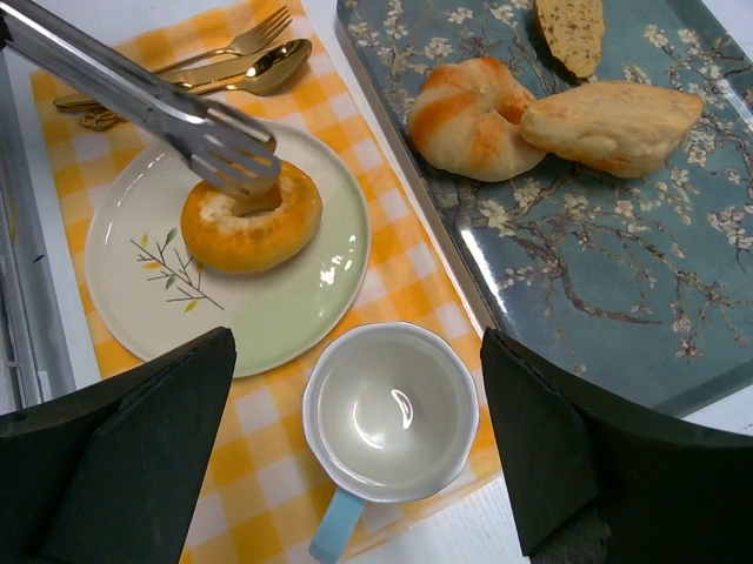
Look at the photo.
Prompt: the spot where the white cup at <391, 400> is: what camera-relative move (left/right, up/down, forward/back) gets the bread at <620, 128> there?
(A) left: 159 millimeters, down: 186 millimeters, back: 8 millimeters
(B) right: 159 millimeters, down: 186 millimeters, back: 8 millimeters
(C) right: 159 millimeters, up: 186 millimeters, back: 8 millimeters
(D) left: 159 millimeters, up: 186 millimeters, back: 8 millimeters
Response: A

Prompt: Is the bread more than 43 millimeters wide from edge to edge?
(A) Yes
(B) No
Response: A

